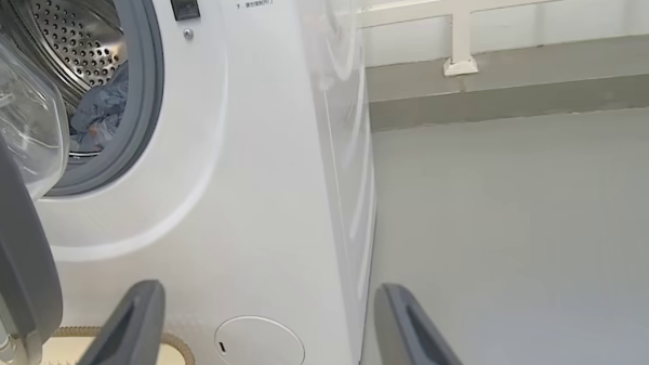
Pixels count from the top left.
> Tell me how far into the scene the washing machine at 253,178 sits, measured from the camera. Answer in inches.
~18.5 in
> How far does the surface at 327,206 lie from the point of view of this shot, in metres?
~0.479 m
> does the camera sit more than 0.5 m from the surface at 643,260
yes
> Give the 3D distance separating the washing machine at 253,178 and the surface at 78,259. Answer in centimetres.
~23.8 cm
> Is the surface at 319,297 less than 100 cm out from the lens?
yes
